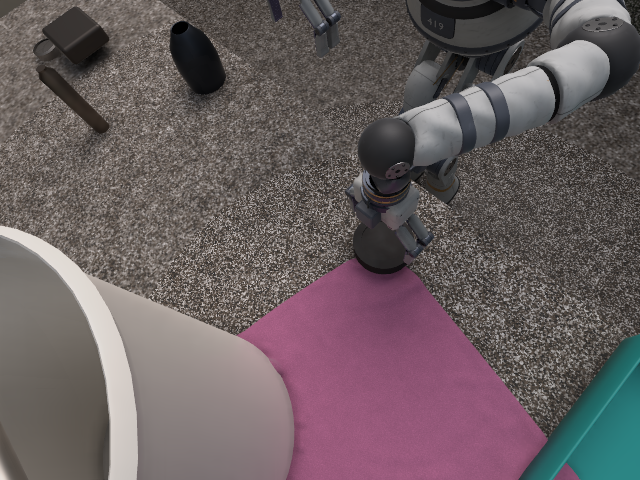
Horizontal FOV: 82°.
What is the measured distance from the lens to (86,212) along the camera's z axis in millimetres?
827

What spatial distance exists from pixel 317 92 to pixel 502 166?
3.190 feet

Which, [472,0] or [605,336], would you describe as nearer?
[605,336]

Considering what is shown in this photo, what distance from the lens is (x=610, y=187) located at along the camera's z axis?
1497 mm

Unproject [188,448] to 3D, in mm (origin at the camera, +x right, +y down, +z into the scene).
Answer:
(-93, 148, 261)

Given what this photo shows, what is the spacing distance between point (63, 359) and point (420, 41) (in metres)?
2.077

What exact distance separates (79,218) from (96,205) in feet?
0.149

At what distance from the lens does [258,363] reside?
534 millimetres

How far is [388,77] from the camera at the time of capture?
1883mm

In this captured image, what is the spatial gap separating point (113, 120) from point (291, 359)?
2.453ft

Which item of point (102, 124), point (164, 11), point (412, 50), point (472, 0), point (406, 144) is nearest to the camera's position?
point (406, 144)

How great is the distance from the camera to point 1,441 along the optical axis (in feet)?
0.645

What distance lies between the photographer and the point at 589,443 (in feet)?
1.743

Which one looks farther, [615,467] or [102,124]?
[102,124]

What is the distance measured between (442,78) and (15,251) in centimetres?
112.7

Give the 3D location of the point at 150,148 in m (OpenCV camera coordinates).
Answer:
(-0.401, -0.216, 0.872)

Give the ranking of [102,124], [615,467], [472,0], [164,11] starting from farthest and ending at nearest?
[164,11], [102,124], [472,0], [615,467]

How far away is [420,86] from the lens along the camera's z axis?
3.643ft

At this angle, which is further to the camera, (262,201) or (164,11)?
(164,11)

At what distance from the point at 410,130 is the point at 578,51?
0.647 ft

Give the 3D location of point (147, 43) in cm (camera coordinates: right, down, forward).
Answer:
(-47.7, -54.3, 101.9)

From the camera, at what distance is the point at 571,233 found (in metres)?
1.449

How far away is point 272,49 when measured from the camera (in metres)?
2.081
